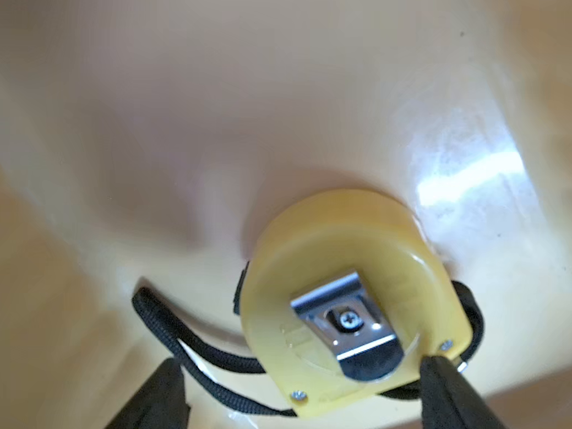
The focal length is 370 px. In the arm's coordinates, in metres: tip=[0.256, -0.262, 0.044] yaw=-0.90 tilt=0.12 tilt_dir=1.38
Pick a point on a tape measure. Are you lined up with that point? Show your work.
Tape measure: at (348, 299)
Where the gripper would land: (299, 355)
Error right in the image ≈ 0.012 m
Error up in the image ≈ 0.020 m
Image right, in the arm's axes = (cos(yaw), sin(yaw)) = (cos(-0.90), sin(-0.90)) = (0.622, -0.783)
Image up, in the arm's axes = (-sin(yaw), cos(yaw)) = (0.783, 0.622)
Move = error right × image right + error up × image up = 0.012 × (0.622, -0.783) + 0.020 × (0.783, 0.622) = (0.023, 0.003) m
Goal = tip + move = (0.256, -0.262) + (0.023, 0.003) = (0.279, -0.259) m
Length of the move = √(0.023² + 0.003²) = 0.023 m
Lined up (within 0.02 m)? 0.023 ≥ 0.02, so no
